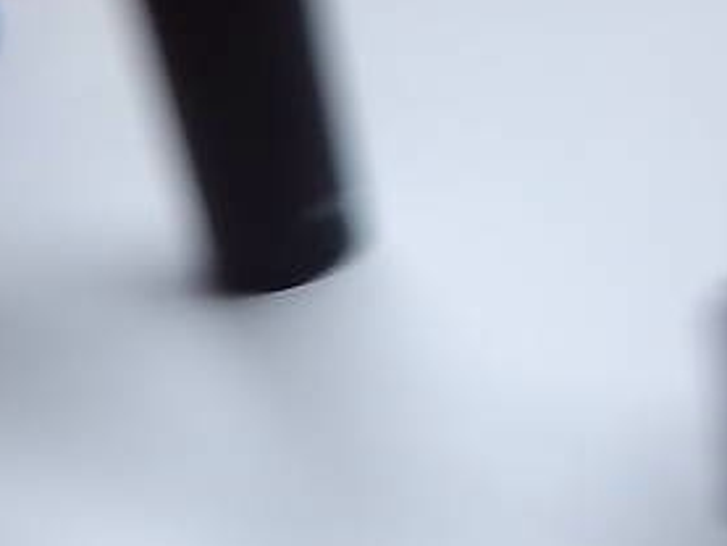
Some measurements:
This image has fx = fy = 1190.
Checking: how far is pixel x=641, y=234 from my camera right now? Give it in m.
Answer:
0.418m
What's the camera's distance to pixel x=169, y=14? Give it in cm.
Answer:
39.7cm
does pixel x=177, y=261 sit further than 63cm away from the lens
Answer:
No
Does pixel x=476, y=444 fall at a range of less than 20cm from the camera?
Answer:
No
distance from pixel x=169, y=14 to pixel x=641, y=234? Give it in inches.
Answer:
6.9in
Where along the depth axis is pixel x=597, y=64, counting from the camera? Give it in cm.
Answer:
56.0cm
